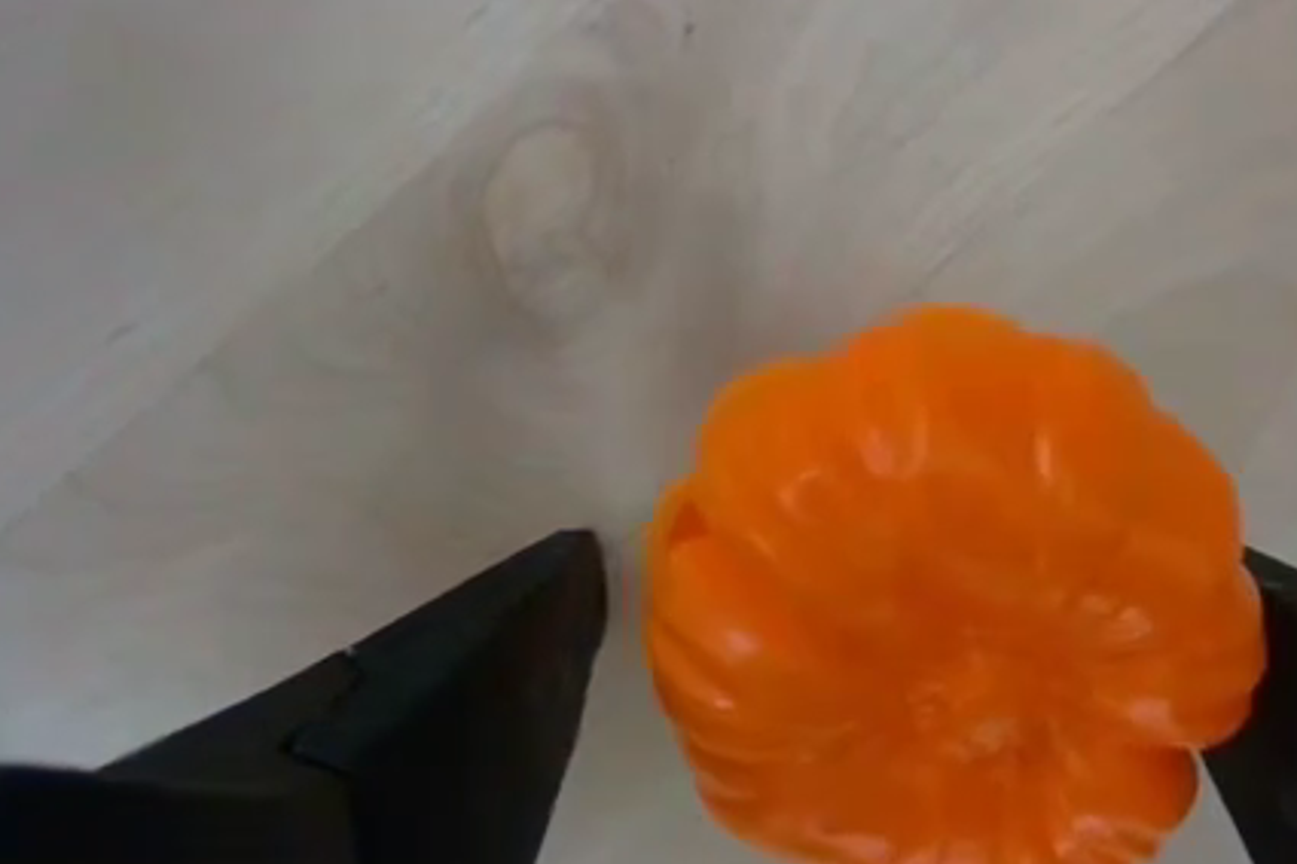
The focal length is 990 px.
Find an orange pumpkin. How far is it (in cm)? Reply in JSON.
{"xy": [956, 642], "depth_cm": 7.6}
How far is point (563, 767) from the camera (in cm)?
9.4
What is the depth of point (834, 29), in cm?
9.8
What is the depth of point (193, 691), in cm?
9.5
